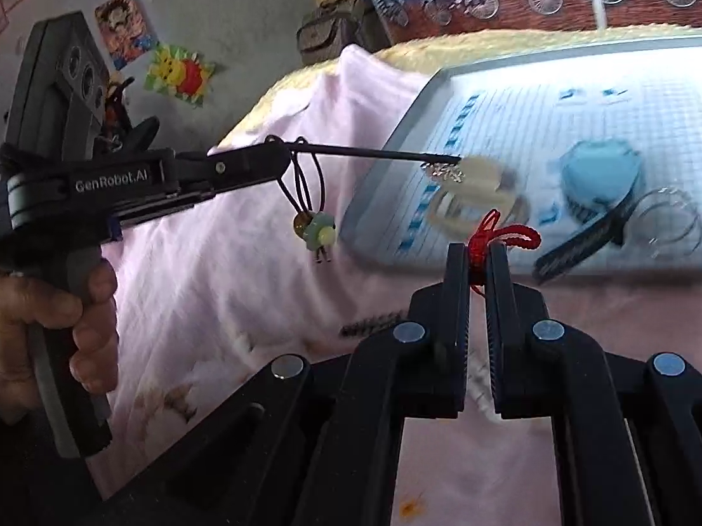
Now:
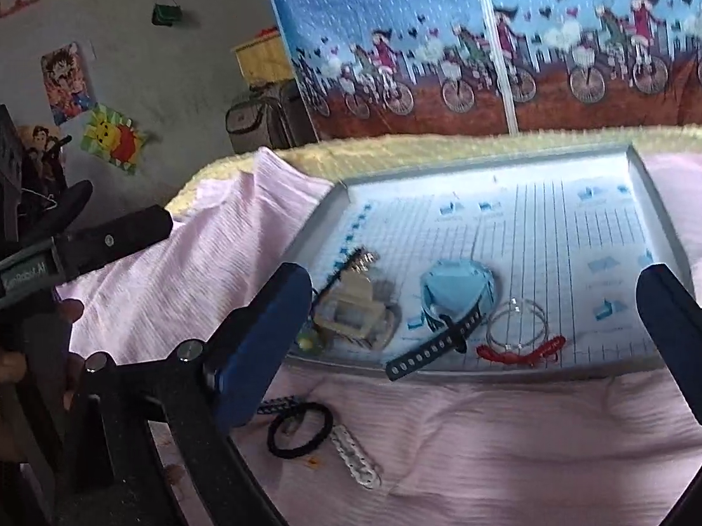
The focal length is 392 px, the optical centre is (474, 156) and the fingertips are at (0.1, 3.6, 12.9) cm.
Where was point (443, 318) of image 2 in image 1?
[599, 205]
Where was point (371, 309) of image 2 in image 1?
[496, 202]
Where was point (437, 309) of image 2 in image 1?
[586, 196]
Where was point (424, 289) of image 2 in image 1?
[563, 174]
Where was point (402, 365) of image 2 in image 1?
[553, 262]
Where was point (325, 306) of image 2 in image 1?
[441, 201]
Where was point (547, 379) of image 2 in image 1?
out of view
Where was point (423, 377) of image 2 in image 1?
[569, 278]
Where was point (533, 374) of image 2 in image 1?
[701, 271]
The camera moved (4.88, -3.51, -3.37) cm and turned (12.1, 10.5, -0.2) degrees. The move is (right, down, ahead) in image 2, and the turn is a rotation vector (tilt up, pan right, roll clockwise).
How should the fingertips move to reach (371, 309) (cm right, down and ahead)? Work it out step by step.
Match in image 1: (496, 202)
Lens distortion: too large to triangulate
Depth by eye ≈ 27.3 cm
Right of the camera ≈ -7.8 cm
Down from the camera ≈ 11.6 cm
From the fingertips = (right, down, depth) − fingertips = (-7.8, 11.6, 27.3) − (0.1, 3.6, 12.9) = (-7.9, 8.0, 14.4) cm
Between the fingers? no
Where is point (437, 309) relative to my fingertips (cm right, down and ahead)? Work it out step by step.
Match in image 1: (586, 196)
Lens distortion: too large to triangulate
Depth by eye ≈ 25.5 cm
Right of the camera ≈ -2.6 cm
Down from the camera ≈ 10.6 cm
From the fingertips = (right, down, depth) − fingertips = (-2.6, 10.6, 25.5) − (0.1, 3.6, 12.9) = (-2.7, 7.0, 12.6) cm
Between the fingers? no
